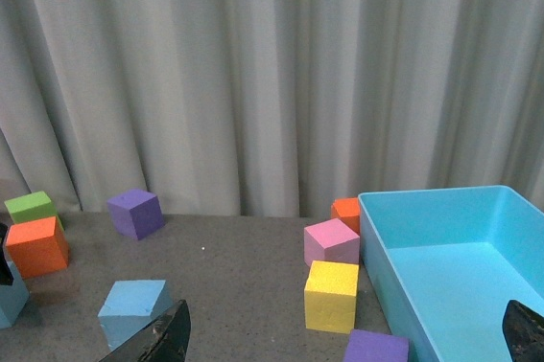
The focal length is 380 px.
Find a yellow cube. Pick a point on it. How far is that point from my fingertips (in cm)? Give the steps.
Where the fingertips would meet: at (337, 310), depth ≈ 10.0 cm
Yellow cube: at (331, 287), depth ≈ 44.0 cm
Forward = object depth - fingertip depth = 44.0 - 10.0 = 34.0 cm
Right of the fingertips ≈ 2.0 cm
Down from the fingertips ≈ 5.0 cm
Straight-line distance = sqrt(forward^2 + right^2 + down^2) = sqrt(34.0^2 + 2.0^2 + 5.0^2) = 34.4 cm
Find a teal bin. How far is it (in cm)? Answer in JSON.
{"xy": [451, 254], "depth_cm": 60.8}
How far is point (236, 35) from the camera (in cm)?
59.3
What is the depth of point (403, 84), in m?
0.634
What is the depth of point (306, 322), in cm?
46.7
